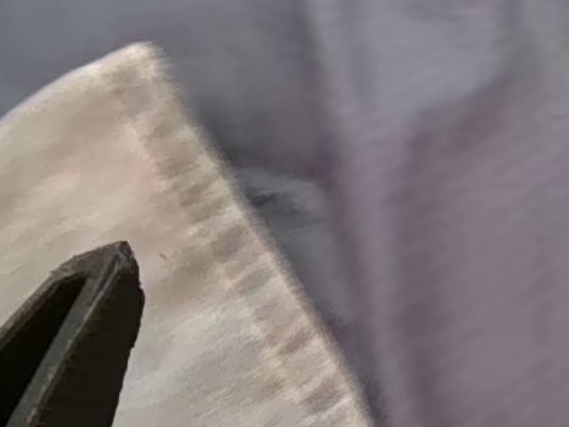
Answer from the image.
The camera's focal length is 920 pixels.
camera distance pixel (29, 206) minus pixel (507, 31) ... 4.8 cm
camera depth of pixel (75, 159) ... 36.8 cm
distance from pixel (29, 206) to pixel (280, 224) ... 10.5 cm
